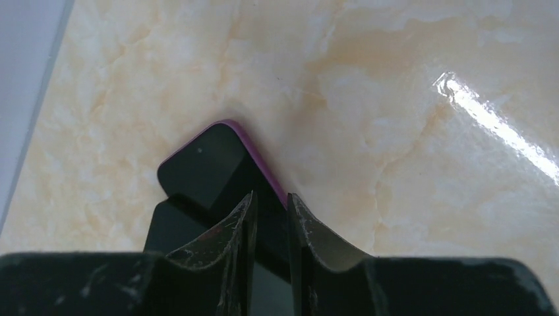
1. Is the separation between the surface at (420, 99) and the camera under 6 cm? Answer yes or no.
No.
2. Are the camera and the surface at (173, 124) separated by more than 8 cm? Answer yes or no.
Yes.
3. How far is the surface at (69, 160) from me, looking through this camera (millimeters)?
Maybe 218 mm.
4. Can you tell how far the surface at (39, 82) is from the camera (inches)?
Around 8.2 in.
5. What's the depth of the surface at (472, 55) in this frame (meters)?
Looks like 0.117 m.
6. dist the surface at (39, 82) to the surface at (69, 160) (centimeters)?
approx 6.1 cm
